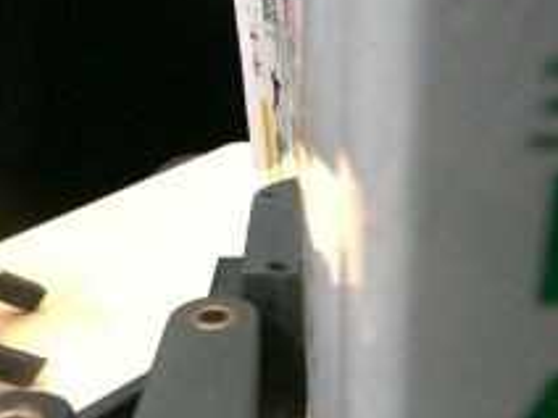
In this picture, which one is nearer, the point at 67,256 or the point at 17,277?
the point at 17,277

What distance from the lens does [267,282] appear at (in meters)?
0.090

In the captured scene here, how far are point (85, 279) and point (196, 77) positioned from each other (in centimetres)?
135.3

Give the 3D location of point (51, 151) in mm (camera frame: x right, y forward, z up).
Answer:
(-628, 1599, 162)

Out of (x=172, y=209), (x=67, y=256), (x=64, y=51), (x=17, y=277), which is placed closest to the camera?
(x=17, y=277)

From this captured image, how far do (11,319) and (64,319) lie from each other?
0.155 feet

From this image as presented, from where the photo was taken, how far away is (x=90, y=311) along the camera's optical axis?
486mm

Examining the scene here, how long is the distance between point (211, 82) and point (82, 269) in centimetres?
134.5

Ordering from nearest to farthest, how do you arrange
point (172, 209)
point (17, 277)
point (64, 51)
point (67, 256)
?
point (17, 277) < point (67, 256) < point (172, 209) < point (64, 51)

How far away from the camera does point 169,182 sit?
0.695 m

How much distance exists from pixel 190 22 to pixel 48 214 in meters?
0.700

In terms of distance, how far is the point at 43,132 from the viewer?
156.2 centimetres

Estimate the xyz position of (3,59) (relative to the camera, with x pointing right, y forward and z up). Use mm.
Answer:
(-677, 1418, 372)

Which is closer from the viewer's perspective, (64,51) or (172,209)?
(172,209)

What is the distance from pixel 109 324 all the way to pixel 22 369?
0.266 ft

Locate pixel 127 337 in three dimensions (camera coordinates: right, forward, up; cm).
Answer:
(-11.7, 45.2, -10.0)

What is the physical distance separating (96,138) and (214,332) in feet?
5.576

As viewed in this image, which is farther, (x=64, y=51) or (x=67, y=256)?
(x=64, y=51)

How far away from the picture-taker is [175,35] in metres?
1.703

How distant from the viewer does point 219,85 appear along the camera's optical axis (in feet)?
5.960

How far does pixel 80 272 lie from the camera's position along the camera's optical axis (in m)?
0.542

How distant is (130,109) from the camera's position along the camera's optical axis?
67.64 inches

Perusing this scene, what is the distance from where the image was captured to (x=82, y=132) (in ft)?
5.398
